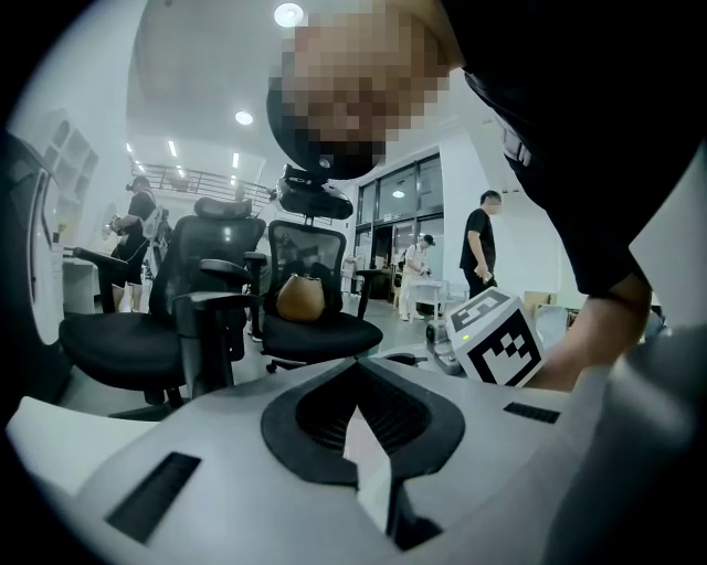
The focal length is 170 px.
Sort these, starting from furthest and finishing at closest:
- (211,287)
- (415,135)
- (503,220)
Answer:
(415,135)
(503,220)
(211,287)

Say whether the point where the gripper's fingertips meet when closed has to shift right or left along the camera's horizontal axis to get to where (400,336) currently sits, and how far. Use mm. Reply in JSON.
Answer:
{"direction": "right", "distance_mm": 631}

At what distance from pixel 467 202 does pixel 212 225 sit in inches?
170.25

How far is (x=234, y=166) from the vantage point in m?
4.827

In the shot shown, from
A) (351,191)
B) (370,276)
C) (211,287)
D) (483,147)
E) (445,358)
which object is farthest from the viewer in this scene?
(351,191)

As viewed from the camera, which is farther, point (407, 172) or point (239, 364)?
point (407, 172)

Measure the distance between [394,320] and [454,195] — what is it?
10.452ft

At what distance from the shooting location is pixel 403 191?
4838mm

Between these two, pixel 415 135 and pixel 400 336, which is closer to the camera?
pixel 400 336

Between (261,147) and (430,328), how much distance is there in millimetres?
7123

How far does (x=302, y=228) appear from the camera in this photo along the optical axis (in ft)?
3.515

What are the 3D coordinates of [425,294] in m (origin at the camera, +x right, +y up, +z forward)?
(1.086, -0.201, 2.409)

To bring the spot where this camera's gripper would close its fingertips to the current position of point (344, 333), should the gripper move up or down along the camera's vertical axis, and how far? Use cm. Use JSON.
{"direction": "down", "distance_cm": 17.1}

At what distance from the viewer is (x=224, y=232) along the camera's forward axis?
727 mm

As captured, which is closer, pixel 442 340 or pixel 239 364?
pixel 442 340

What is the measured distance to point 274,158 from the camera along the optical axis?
502.7cm

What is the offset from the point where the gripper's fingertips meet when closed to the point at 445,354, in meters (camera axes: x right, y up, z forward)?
(0.077, -0.016, 0.026)

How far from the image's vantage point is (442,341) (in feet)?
0.516

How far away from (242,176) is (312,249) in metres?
7.182

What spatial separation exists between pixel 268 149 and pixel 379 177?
4.088 meters

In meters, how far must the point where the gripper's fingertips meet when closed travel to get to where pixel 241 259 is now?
0.813

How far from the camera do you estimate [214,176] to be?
12.598 ft

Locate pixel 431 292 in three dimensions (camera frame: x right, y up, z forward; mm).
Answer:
(1133, -179, 2317)

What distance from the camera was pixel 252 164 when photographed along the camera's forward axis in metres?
5.017

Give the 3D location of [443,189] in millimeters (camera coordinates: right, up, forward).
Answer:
(2190, 2256, 3506)

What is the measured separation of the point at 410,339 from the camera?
81.48 inches

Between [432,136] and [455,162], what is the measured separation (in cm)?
110.8
